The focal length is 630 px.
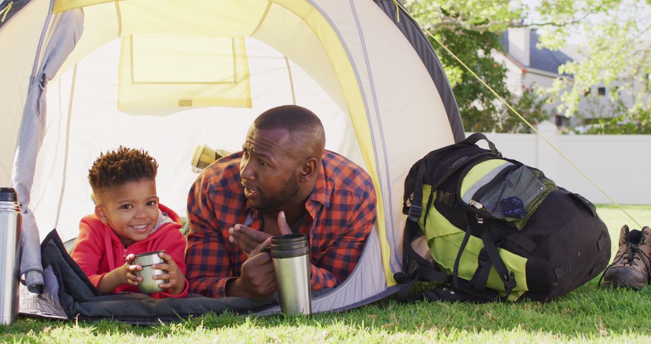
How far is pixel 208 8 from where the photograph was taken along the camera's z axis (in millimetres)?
3707

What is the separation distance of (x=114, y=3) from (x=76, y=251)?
163cm

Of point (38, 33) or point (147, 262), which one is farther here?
point (38, 33)

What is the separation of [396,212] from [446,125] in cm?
69

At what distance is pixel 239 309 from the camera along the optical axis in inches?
93.7

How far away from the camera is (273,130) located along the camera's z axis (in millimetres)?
2510

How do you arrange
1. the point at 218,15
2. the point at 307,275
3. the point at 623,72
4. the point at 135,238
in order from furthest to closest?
the point at 623,72
the point at 218,15
the point at 135,238
the point at 307,275

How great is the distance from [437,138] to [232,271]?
49.9 inches

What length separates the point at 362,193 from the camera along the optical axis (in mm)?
2695

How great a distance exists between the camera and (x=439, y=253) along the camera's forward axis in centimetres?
284

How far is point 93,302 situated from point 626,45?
12.9m

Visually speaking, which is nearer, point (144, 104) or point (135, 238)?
point (135, 238)

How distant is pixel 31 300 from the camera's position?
2.43 meters

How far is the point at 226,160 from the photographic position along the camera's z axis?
283cm

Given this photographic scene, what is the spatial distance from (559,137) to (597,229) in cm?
811

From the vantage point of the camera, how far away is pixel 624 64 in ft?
42.3

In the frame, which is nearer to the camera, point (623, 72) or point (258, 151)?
point (258, 151)

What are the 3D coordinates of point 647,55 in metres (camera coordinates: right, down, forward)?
(6.65, -2.40, 13.09)

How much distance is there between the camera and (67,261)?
7.78 feet

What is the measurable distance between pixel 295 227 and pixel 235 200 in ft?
0.93

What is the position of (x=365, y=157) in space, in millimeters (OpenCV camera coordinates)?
(187, -69, 2961)

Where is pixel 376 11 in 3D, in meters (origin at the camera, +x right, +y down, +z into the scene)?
(0.25, -0.80, 3.17)

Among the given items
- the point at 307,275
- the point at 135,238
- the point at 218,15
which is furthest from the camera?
the point at 218,15
